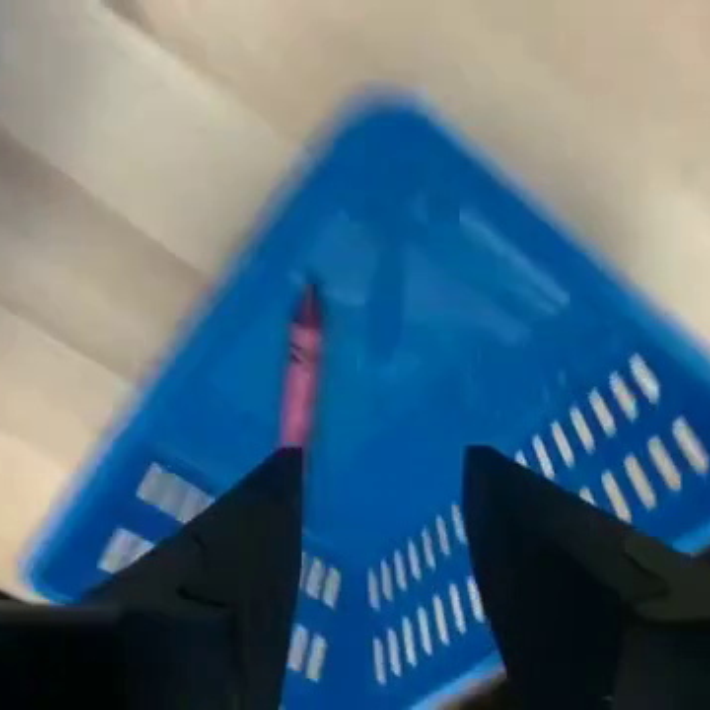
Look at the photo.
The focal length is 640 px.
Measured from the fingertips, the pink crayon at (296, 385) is 8 centimetres away.
